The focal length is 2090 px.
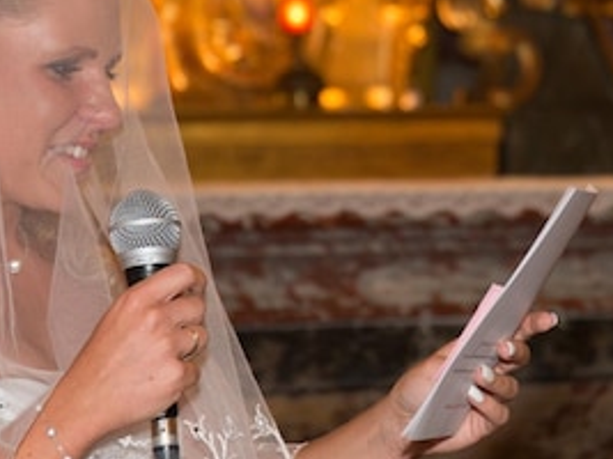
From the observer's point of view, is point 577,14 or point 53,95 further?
point 577,14

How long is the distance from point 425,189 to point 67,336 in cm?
231

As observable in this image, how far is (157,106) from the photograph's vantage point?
2.97m

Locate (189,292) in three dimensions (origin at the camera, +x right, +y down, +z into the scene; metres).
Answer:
(-0.14, 0.08, 2.54)

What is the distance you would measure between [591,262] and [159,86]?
2.44 meters

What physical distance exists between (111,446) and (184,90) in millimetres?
3890

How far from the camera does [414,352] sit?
5092 mm

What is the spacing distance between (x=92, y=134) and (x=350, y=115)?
3.93m

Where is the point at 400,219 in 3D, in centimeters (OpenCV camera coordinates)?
(23, -2, 507)

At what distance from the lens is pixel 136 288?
98.5 inches

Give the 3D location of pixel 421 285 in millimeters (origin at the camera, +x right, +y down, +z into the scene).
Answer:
(279, 137, 5092)

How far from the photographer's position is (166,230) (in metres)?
2.50

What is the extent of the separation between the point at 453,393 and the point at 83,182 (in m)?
0.59

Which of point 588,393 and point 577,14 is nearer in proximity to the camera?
point 588,393

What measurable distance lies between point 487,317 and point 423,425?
20 centimetres

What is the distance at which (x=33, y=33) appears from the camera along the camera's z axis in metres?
2.76

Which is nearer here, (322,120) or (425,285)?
(425,285)

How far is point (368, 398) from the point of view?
5.09 m

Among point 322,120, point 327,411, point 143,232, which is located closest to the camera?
point 143,232

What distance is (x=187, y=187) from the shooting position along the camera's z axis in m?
2.98

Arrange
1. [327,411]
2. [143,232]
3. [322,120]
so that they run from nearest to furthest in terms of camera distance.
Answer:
[143,232]
[327,411]
[322,120]

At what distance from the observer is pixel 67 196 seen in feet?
9.27

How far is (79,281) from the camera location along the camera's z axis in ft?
9.65
